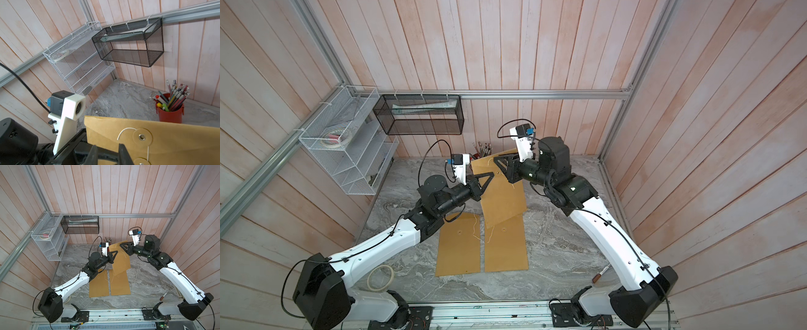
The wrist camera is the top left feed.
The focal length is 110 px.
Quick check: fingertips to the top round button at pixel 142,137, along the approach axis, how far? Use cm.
3.5
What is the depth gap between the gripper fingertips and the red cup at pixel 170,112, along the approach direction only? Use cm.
27.4
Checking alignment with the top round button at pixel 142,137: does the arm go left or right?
right
